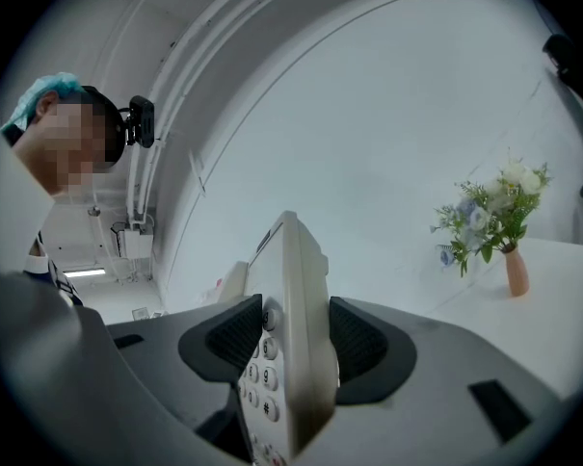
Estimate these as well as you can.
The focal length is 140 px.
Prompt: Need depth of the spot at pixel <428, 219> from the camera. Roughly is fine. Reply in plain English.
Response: In this image, the depth of the spot at pixel <428, 219> is roughly 36 cm.

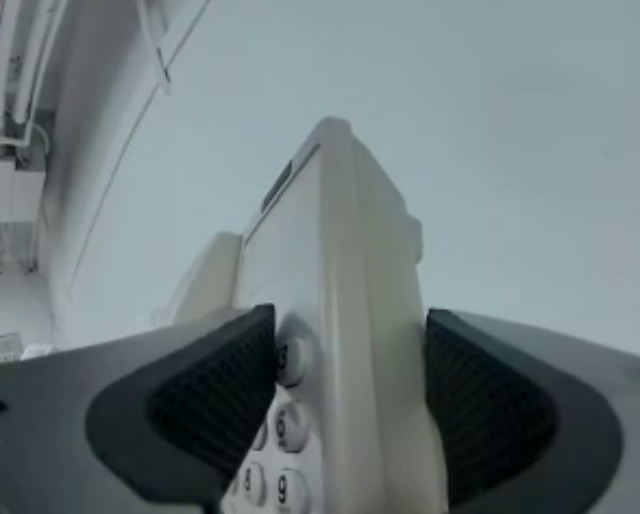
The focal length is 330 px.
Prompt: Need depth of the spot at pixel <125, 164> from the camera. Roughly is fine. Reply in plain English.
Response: In this image, the depth of the spot at pixel <125, 164> is roughly 139 cm.

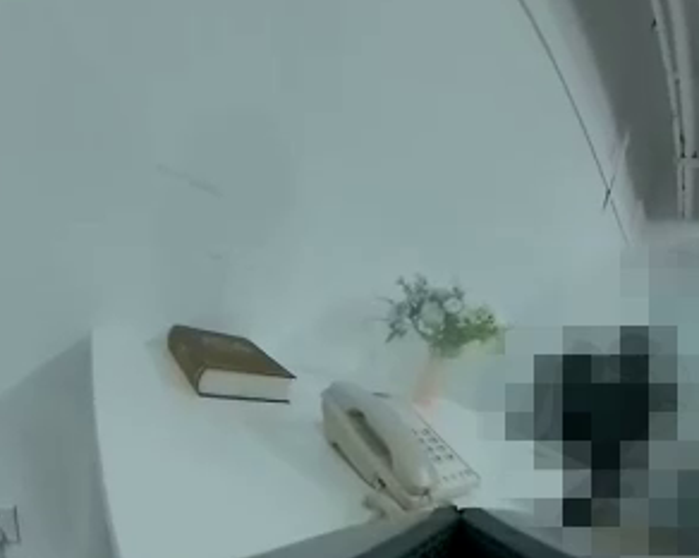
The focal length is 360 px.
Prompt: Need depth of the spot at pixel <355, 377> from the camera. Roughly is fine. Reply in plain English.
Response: In this image, the depth of the spot at pixel <355, 377> is roughly 96 cm.

